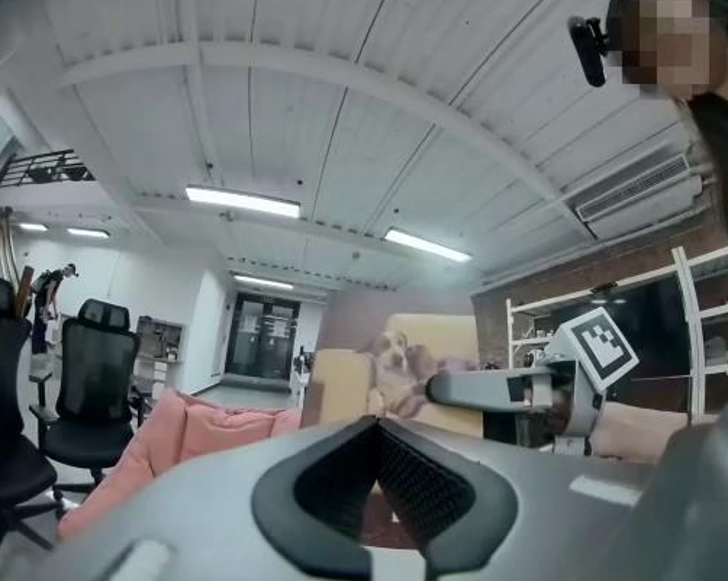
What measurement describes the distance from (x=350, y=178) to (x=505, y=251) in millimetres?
2694

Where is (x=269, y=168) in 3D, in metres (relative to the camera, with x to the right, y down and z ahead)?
(-1.038, -1.351, 2.190)

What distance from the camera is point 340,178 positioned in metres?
2.338

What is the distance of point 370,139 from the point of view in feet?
6.041

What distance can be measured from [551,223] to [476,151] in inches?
64.93

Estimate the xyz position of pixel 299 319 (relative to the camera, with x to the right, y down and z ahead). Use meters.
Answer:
(-1.632, 0.715, 5.380)

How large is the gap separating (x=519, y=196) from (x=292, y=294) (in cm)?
500.8

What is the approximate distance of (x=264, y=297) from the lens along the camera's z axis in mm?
5452

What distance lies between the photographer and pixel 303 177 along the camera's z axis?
91.83 inches

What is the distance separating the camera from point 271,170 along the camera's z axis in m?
2.211

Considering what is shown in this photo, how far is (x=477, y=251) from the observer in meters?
3.396

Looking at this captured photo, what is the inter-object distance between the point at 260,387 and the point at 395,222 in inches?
192.30

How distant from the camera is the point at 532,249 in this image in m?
3.030

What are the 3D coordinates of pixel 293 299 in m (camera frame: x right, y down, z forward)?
(-1.790, 0.204, 5.453)

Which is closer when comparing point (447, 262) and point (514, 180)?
point (514, 180)

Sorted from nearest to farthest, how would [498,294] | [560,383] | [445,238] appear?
[560,383] → [445,238] → [498,294]

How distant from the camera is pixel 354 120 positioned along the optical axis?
1.670 metres

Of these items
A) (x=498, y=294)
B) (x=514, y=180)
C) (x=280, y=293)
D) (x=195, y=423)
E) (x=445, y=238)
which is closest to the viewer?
(x=195, y=423)

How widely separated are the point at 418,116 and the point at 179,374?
473.3 centimetres

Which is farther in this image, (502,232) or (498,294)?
(498,294)

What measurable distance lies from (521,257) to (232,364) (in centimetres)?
675.1

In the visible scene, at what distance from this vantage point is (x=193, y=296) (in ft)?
11.070

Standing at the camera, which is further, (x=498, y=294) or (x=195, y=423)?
(x=498, y=294)
